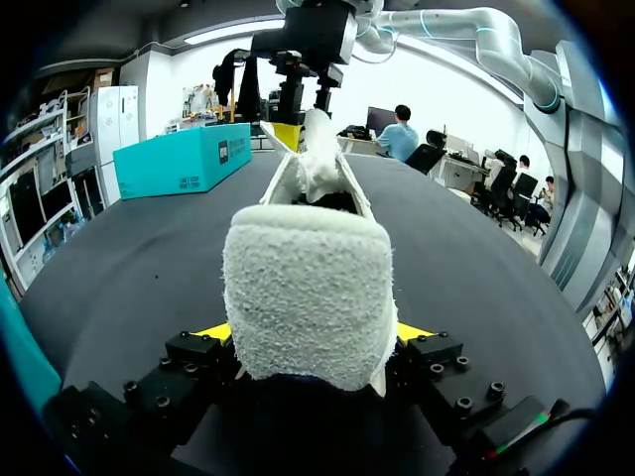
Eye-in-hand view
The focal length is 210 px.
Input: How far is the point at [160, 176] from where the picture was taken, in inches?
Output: It's 14.0 inches away.
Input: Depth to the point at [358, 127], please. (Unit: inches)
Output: 95.4 inches or so.
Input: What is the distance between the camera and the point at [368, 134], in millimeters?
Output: Approximately 2420 millimeters.
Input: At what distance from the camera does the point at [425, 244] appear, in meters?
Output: The camera is 0.260 meters from the point at [425, 244].
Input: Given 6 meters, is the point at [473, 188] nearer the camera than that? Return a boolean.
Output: true
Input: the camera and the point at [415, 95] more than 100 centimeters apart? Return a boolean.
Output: true
